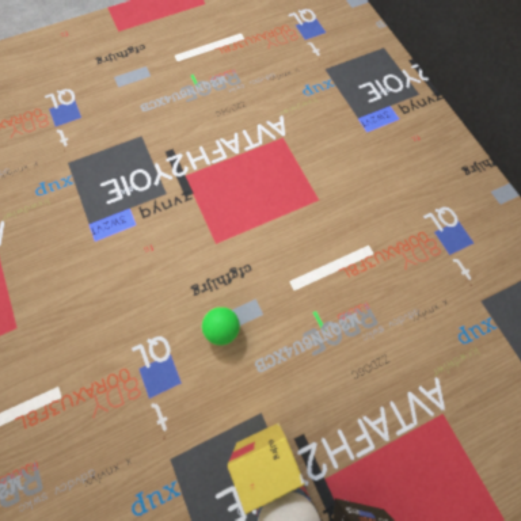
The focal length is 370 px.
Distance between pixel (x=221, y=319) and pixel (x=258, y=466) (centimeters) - 14.4 cm
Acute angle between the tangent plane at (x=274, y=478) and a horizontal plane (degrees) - 0 degrees
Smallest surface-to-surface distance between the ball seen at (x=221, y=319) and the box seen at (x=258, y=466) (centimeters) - 9.1 cm
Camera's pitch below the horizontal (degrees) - 71 degrees
